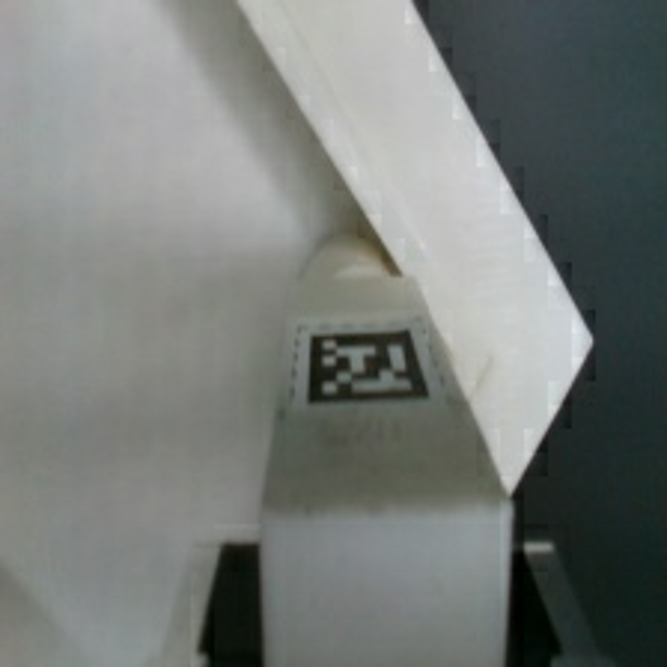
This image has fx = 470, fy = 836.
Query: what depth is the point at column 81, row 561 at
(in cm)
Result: 15.2 cm.
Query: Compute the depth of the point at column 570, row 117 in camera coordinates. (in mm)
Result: It's about 145 mm away.
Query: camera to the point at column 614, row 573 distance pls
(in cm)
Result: The camera is 17.4 cm from the point at column 614, row 573.
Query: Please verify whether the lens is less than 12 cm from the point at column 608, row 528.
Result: No.
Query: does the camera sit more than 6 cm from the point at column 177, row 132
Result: Yes.
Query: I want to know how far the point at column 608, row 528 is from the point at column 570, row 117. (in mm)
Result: Best guess: 85 mm.
